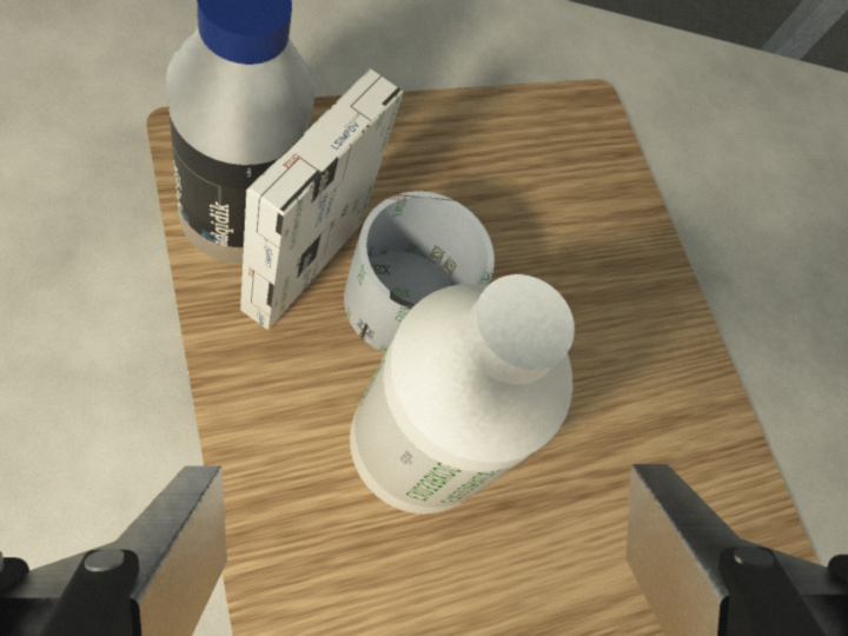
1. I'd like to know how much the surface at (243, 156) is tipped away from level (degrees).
90
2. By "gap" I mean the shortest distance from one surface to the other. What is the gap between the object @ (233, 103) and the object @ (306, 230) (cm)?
0.6
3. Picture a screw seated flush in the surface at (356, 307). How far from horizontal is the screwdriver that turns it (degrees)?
1
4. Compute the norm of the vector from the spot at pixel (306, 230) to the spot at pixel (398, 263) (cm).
8.3
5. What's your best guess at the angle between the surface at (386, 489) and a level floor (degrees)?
90
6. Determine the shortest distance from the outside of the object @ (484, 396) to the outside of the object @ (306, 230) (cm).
5.2
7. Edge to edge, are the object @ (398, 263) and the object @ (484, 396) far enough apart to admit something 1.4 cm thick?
no
